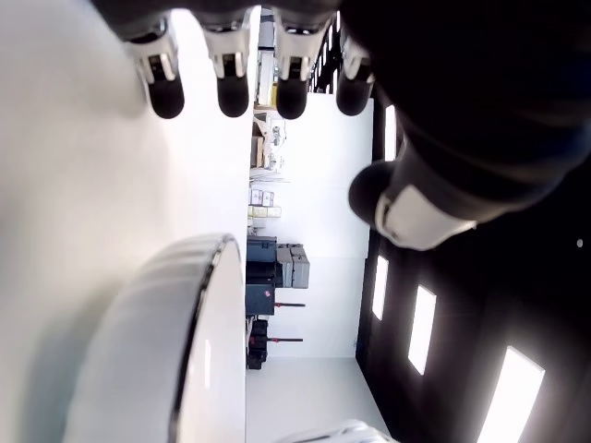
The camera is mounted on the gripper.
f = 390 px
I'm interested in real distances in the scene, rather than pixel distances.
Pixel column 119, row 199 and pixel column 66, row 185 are 4 cm apart.
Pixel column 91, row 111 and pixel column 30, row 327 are 6 cm apart.
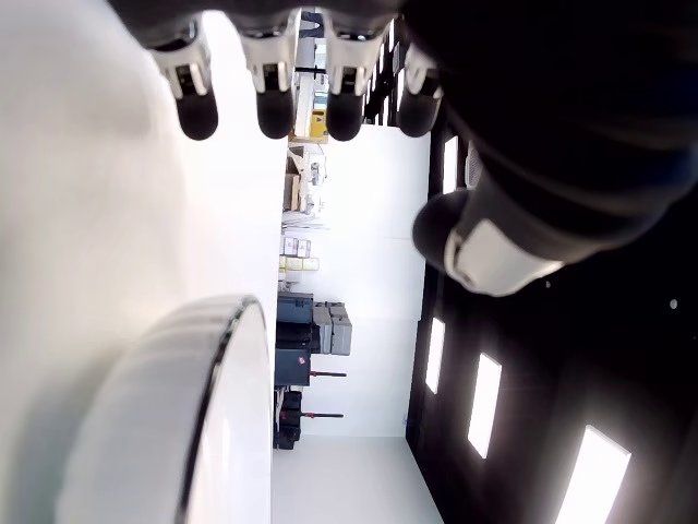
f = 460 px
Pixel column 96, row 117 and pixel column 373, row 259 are 353 cm apart.
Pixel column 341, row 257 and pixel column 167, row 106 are 349 cm apart.
